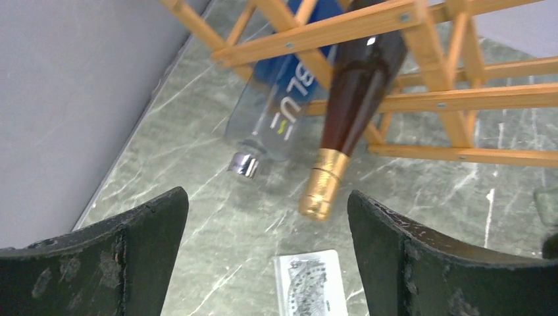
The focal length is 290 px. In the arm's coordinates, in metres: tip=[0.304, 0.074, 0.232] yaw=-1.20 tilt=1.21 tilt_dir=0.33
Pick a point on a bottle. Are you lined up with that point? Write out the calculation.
Bottle: at (370, 56)
Where the gripper would land if lowered straight down: (251, 228)
Error right in the picture ~ 0.100 m
Error up in the picture ~ 0.147 m
Picture right, in the arm's axes = (cos(yaw), sin(yaw)) = (cos(-1.20), sin(-1.20)) = (0.362, -0.932)
Picture up, in the arm's axes = (-sin(yaw), cos(yaw)) = (0.932, 0.362)
Move = error right * picture right + error up * picture up = 0.100 * (0.362, -0.932) + 0.147 * (0.932, 0.362) = (0.173, -0.040) m
Goal = tip + move = (0.304, 0.074) + (0.173, -0.040) = (0.477, 0.034) m
Length of the move = sqrt(0.173**2 + (-0.040)**2) = 0.178 m
Lined up (within 0.02 m)? 0.178 >= 0.02, so no
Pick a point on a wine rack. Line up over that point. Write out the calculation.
Wine rack: at (407, 16)
Where the gripper would land if lowered straight down: (251, 228)
Error right in the picture ~ 0.094 m
Error up in the picture ~ 0.126 m
Picture right, in the arm's axes = (cos(yaw), sin(yaw)) = (cos(-1.20), sin(-1.20)) = (0.362, -0.932)
Picture up, in the arm's axes = (-sin(yaw), cos(yaw)) = (0.932, 0.362)
Move = error right * picture right + error up * picture up = 0.094 * (0.362, -0.932) + 0.126 * (0.932, 0.362) = (0.151, -0.042) m
Goal = tip + move = (0.304, 0.074) + (0.151, -0.042) = (0.455, 0.032) m
Length of the move = sqrt(0.151**2 + (-0.042)**2) = 0.157 m
Lined up to begin with (within 0.02 m)? 0.157 >= 0.02, so no
